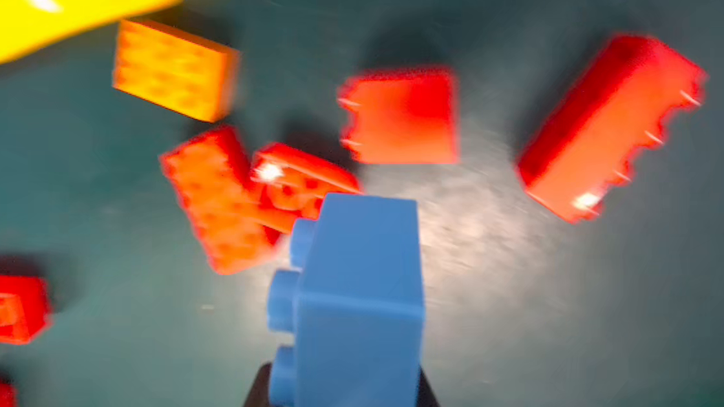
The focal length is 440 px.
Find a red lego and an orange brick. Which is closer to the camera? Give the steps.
Red lego: at (638, 81), depth ≈ 14.3 cm
Orange brick: at (172, 68), depth ≈ 20.1 cm
Compare the depths: 14.3 < 20.1
Closer to the camera: red lego
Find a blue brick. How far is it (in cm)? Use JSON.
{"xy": [349, 305], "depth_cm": 6.3}
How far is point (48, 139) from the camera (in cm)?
25.1
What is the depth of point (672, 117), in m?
0.171
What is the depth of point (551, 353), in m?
0.204
